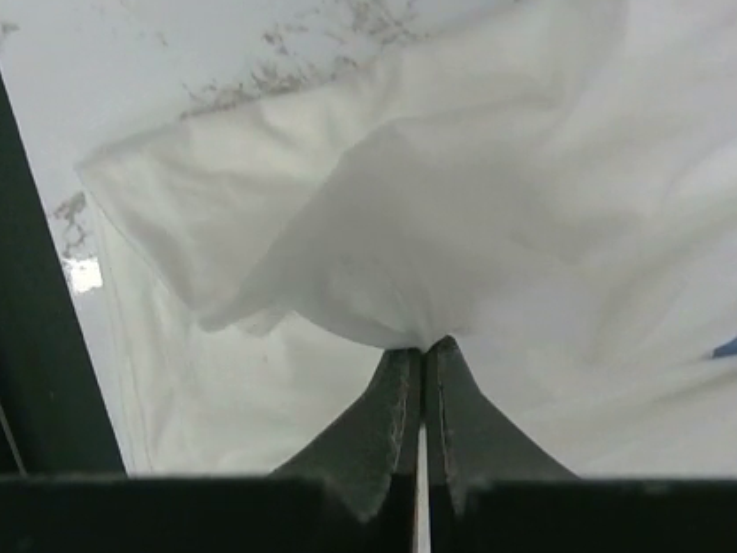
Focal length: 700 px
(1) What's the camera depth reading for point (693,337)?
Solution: 26.0cm
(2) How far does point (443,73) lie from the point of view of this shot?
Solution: 22.3cm
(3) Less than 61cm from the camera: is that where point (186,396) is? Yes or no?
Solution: Yes
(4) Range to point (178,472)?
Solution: 25.3cm
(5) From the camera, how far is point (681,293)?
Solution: 25.3cm
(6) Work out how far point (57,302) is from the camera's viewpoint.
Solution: 23.0cm
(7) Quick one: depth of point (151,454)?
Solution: 24.9cm
